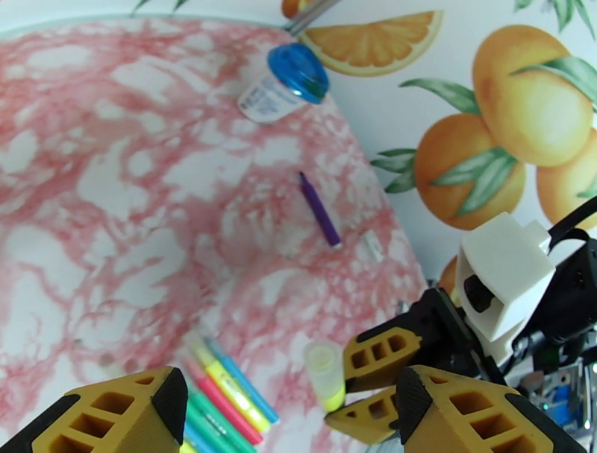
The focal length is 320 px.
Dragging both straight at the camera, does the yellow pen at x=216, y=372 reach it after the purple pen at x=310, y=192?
no

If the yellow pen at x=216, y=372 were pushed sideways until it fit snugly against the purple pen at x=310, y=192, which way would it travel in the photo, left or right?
right

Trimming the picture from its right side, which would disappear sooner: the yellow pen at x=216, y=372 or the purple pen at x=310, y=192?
the purple pen

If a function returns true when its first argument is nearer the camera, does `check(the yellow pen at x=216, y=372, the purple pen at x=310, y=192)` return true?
yes

